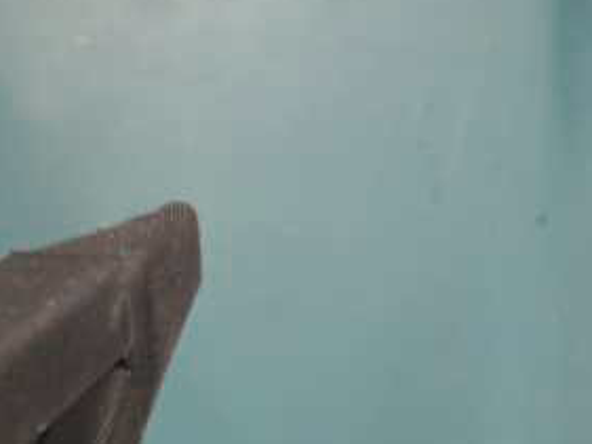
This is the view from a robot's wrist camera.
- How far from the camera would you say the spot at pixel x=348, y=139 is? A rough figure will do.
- 33 cm
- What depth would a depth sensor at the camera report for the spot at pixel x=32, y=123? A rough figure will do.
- 33 cm
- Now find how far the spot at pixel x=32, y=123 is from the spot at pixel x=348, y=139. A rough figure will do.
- 8 cm
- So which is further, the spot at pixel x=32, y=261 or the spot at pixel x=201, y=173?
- The spot at pixel x=201, y=173
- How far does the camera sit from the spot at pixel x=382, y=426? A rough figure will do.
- 29 cm
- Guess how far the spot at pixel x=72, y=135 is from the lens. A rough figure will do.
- 33 cm
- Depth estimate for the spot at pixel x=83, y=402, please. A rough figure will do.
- 14 cm
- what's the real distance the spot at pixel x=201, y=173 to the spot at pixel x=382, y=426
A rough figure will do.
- 8 cm
